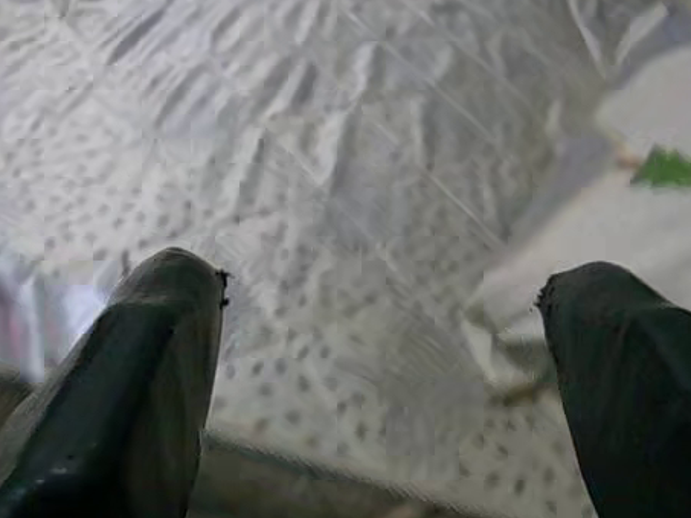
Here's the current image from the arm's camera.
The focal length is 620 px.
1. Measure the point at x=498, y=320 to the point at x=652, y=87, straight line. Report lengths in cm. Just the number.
22
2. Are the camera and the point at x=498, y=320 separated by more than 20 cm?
Yes.
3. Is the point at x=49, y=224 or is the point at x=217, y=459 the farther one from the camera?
point at x=49, y=224
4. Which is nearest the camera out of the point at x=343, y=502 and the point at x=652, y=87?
point at x=343, y=502
